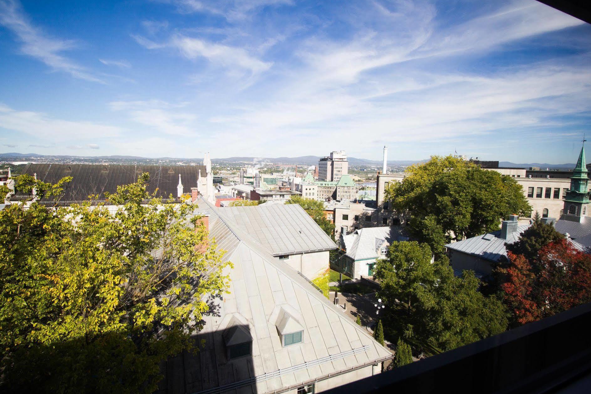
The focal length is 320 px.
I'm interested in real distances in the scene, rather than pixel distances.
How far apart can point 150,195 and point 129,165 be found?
134 feet

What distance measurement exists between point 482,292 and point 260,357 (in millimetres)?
17217

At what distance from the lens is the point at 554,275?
44.3 feet

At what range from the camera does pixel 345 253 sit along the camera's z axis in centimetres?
3750

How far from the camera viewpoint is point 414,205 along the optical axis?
40.1 metres

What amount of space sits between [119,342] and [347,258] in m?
31.8

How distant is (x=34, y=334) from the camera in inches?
245

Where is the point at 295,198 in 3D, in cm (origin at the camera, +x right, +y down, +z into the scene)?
(7, 35, 5785)

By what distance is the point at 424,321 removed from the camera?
16141 millimetres

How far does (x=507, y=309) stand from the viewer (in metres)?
15.4

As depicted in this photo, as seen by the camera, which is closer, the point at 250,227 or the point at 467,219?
the point at 250,227

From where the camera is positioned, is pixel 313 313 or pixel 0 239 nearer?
pixel 0 239

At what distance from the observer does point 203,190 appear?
47272 mm

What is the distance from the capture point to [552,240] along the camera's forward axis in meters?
16.6

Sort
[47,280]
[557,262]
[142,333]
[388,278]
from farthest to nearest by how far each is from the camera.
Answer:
[388,278] → [557,262] → [142,333] → [47,280]

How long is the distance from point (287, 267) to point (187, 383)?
7.24 meters

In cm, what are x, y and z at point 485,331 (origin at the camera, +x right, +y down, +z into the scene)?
(826, 588, 1411)

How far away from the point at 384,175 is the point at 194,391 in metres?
55.0

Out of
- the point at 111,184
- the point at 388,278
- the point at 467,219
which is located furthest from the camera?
the point at 111,184

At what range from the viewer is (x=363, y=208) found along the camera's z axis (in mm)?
55375

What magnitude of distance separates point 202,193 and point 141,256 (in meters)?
39.6

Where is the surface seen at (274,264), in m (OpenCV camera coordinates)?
(-0.84, 2.69, 12.78)

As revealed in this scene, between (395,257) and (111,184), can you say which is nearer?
(395,257)
